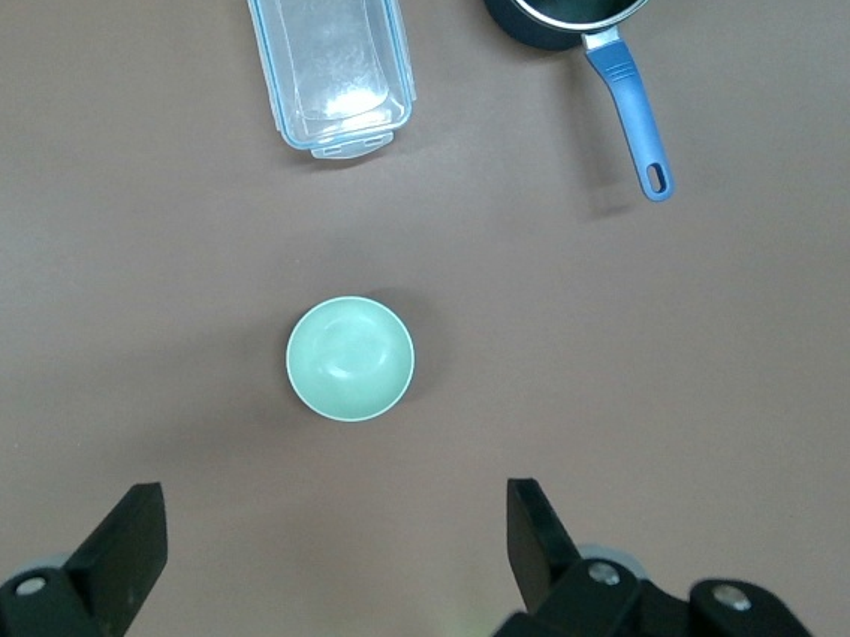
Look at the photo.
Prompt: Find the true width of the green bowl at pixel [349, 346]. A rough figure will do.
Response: Approximately 134 millimeters.

